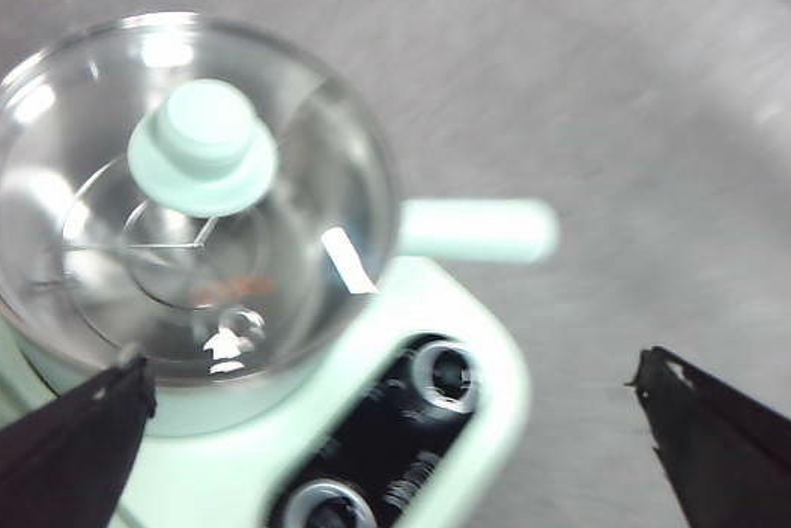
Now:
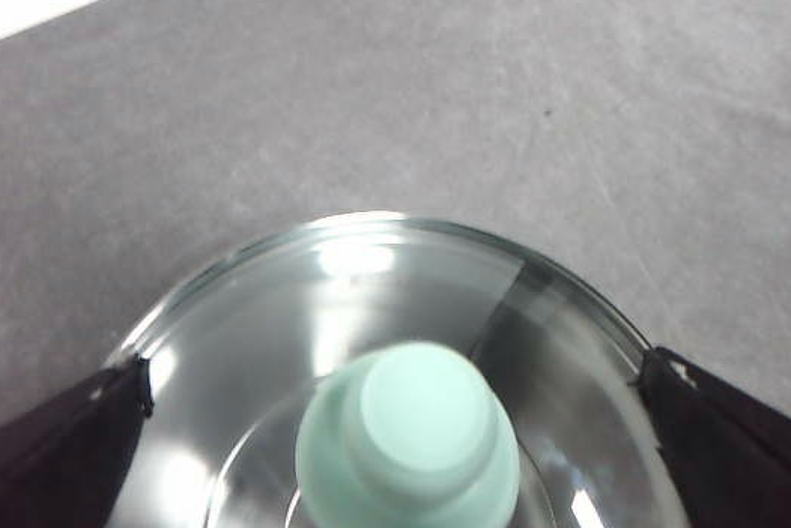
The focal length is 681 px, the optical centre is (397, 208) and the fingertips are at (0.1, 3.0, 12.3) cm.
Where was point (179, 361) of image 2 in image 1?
[46, 105]
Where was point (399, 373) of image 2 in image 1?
[194, 94]
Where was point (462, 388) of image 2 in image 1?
[234, 104]
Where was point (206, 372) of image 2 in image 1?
[63, 118]
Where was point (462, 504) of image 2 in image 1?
[236, 175]
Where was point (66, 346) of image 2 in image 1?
out of view
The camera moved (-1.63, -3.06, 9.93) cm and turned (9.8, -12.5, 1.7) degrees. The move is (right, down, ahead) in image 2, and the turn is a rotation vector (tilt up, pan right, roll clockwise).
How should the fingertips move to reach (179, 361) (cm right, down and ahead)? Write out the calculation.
Match in image 1: (46, 105)
Lens distortion: small
Without the rotation = (46, 105) rotated by (-9.8, 12.5, -1.7) degrees = (219, 234)
Shift in y = 234 - 361 = -127 px
Pixels from centre = 234 - 208 = 26 px
Depth = (focal length · move down - pixels from centre · move ahead) / shift = (681 · (-3.06) - 26 · 9.93) / (-127) = (-2083.86 - 258.18) / (-127) = -2342.04 / (-127) = 18.4 cm
Right of the camera = (x - centre x) · depth / focal length = (179 - 397) · 18.4 / 681 = -5.9 cm
Down from the camera = (y - centre y) · depth / focal length = (361 - 208) · 18.4 / 681 = 4.1 cm
From the fingertips = (right, down, depth) - fingertips = (-5.9, 4.1, 18.4) - (0.1, 3.0, 12.3) = (-6.0, 1.1, 6.1) cm
Would closing now pinch that exact spot? no
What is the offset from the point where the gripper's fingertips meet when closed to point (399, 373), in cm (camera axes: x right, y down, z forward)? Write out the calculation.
Match in image 1: (194, 94)
Lens distortion: small
Without the rotation = (194, 94) rotated by (-9.8, 12.5, -1.7) degrees = (349, 218)
Shift in y = 218 - 373 = -155 px
Pixels from centre = 218 - 208 = 10 px
Depth = (focal length · move down - pixels from centre · move ahead) / shift = (681 · (-3.06) - 10 · 9.93) / (-155) = (-2083.86 - 99.3) / (-155) = -2183.16 / (-155) = 14.1 cm
Right of the camera = (x - centre x) · depth / focal length = (399 - 397) · 14.1 / 681 = 0.0 cm
Down from the camera = (y - centre y) · depth / focal length = (373 - 208) · 14.1 / 681 = 3.4 cm
From the fingertips = (right, down, depth) - fingertips = (0.0, 3.4, 14.1) - (0.1, 3.0, 12.3) = (-0.1, 0.4, 1.8) cm
Would closing now pinch that exact spot? no
